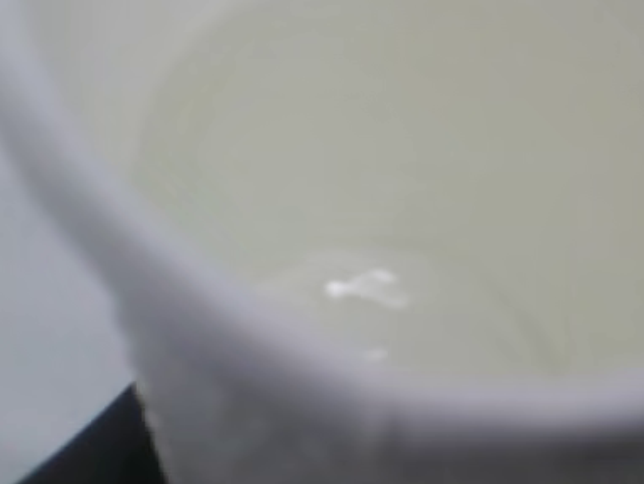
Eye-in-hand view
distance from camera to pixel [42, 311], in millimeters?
262 mm

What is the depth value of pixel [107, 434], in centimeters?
9.3 cm

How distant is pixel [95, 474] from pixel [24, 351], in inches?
7.1 in

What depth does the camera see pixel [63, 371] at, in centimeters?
24.6 cm

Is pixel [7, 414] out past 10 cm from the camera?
yes

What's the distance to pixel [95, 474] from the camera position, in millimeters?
84 mm

